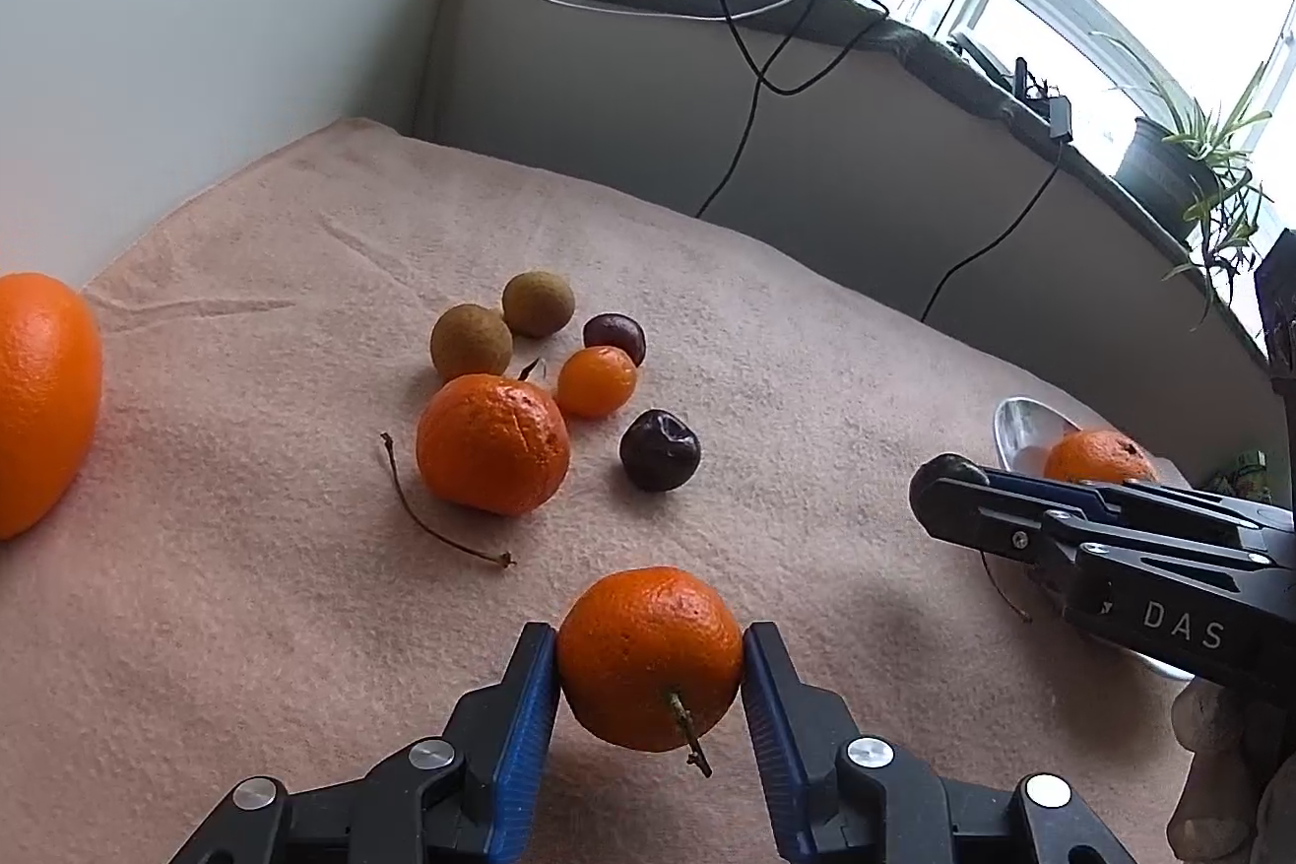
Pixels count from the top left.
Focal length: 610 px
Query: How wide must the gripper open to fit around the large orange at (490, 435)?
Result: About 1.6 in.
